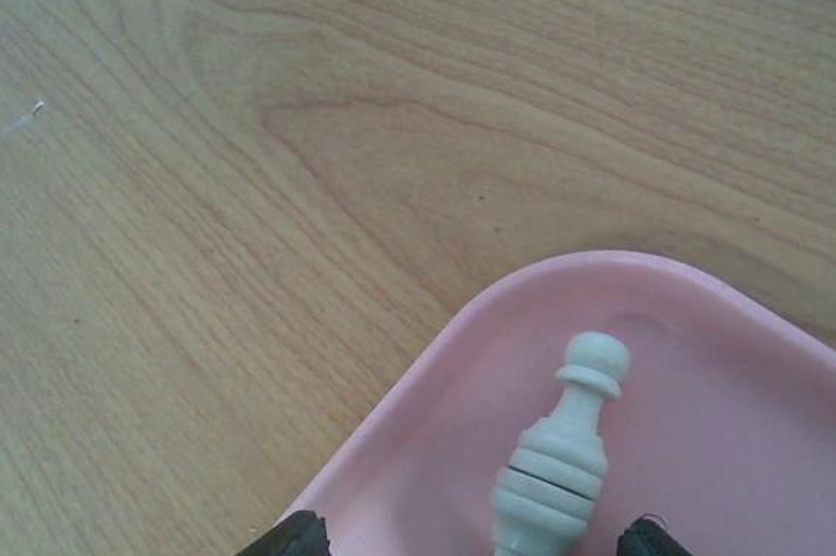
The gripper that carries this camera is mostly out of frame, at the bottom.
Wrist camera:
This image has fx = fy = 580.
1. Find the left/right offset of the pink tray at x=792, y=469 relative to the tips of the gripper. (Unit: inches) A rough figure will do. Format: JSON Use signs: + is right.
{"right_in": 2}
2. Tell me how far into the scene the pink tray at x=792, y=469 sits, measured from the camera. (Unit: inches) A rough figure will do. Format: JSON
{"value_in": 4}
